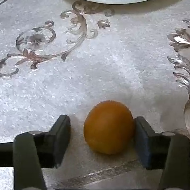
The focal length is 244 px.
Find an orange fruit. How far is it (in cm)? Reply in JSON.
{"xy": [109, 127], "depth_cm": 13.5}
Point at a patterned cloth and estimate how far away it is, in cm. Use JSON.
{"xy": [21, 87], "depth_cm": 18.7}
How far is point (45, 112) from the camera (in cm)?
17.4
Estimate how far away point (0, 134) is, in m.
0.161
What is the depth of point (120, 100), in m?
0.179
